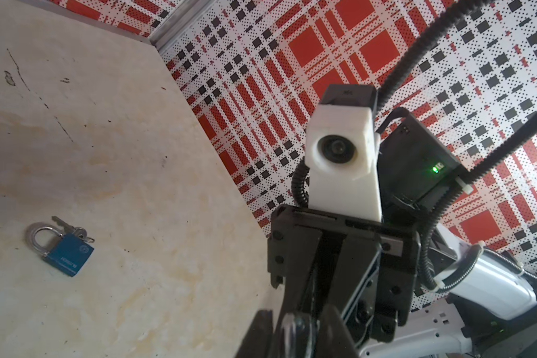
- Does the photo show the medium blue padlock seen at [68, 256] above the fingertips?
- Yes.
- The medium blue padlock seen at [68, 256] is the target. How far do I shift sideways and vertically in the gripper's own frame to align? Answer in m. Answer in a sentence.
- It's 0.257 m left and 0.135 m down in the gripper's frame.
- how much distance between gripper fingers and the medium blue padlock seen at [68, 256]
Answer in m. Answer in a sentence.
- I'd put it at 0.341 m.
